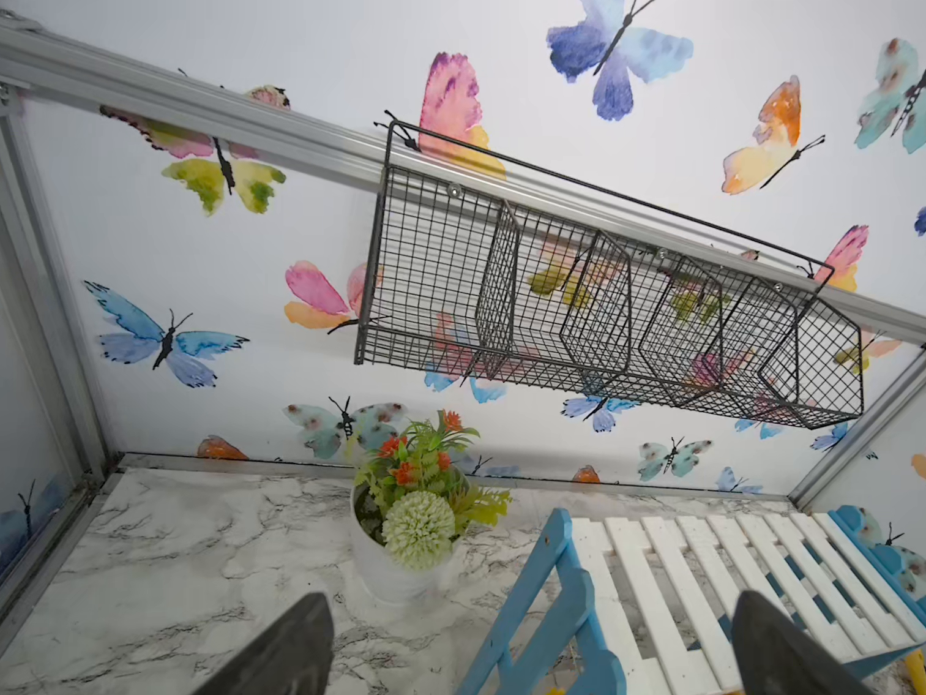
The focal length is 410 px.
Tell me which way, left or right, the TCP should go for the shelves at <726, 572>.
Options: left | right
right
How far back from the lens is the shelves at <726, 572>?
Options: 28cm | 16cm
28cm
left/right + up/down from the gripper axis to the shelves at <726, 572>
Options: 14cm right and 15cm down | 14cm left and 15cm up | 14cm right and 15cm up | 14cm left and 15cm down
14cm right and 15cm down
